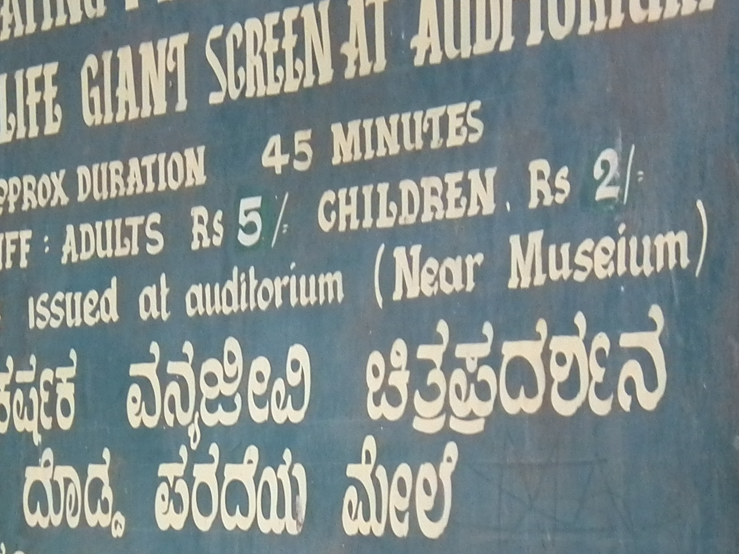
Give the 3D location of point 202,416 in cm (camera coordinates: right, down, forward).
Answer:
(-26, 22, 343)

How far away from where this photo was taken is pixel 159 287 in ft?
11.6

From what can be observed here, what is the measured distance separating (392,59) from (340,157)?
6.7 inches

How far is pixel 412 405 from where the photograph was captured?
10.1 feet

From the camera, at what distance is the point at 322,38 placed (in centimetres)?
330

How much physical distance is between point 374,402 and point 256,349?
29cm

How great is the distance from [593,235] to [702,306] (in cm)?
21

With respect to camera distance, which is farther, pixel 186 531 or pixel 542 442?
pixel 186 531

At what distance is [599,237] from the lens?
2845 mm

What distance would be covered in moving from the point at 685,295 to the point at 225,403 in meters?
0.91

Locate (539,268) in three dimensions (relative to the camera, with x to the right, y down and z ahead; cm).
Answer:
(23, -1, 292)

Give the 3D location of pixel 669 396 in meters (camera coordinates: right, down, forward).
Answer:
(0.37, 0.15, 2.73)

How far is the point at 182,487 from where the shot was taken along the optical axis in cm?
346

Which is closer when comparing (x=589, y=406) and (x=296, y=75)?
(x=589, y=406)

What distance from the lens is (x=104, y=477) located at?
3.60m

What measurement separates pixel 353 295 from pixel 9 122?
98 cm

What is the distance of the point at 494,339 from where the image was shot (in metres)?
2.97

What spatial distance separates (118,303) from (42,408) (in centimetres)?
26

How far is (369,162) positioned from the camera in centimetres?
319

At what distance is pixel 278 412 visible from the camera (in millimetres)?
3294
